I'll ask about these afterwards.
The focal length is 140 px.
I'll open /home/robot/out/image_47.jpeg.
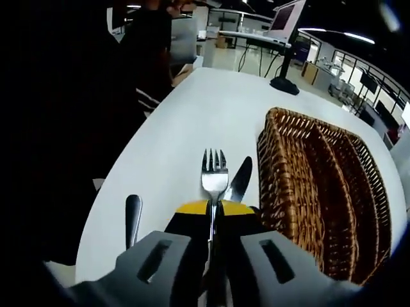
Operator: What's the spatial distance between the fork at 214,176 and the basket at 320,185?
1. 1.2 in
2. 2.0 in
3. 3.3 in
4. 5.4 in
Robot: 4
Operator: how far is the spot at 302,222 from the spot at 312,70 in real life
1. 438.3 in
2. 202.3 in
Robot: 2
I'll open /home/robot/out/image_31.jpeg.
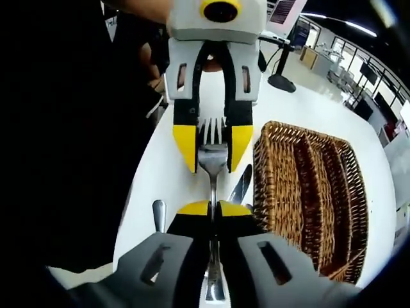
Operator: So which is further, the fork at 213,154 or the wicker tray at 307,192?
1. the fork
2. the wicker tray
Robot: 2
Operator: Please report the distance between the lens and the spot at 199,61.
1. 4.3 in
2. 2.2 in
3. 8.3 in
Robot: 1
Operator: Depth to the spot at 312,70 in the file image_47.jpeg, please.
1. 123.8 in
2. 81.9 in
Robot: 1
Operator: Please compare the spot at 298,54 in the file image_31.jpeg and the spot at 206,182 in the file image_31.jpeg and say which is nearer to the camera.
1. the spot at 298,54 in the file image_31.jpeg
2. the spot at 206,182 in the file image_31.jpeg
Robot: 2
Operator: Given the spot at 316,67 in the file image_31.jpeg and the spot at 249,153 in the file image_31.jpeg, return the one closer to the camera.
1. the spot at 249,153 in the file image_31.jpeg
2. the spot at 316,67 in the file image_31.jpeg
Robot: 1
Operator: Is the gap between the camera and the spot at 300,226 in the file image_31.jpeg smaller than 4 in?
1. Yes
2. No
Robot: 2
